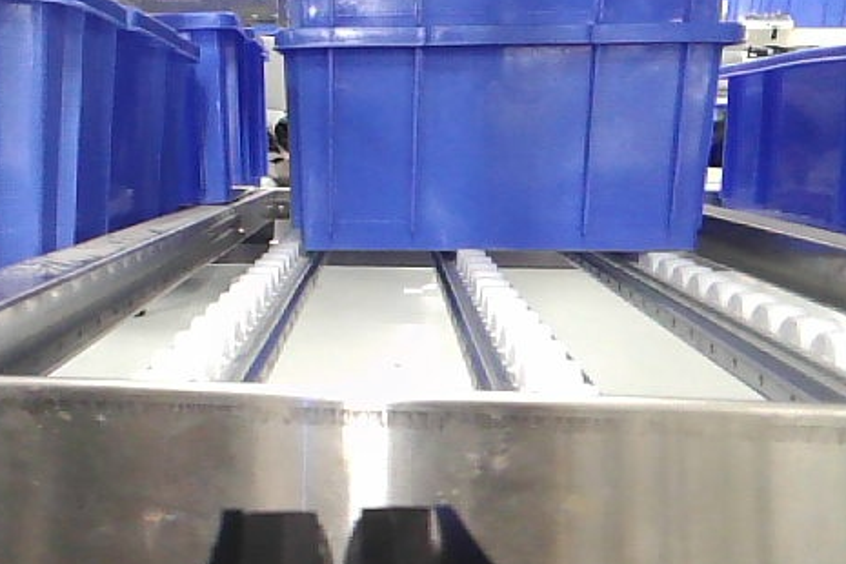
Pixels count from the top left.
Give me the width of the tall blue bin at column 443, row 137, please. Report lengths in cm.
About 16.7 centimeters
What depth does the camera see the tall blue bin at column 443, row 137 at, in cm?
About 70.5 centimeters
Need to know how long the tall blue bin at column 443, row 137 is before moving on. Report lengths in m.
About 0.320 meters
